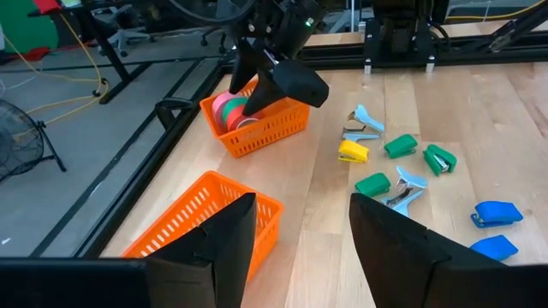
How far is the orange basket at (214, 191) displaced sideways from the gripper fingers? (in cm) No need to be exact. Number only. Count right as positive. -9
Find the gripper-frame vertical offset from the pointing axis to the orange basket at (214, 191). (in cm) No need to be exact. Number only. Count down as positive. 10
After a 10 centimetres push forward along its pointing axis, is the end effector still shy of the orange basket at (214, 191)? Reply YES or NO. YES.
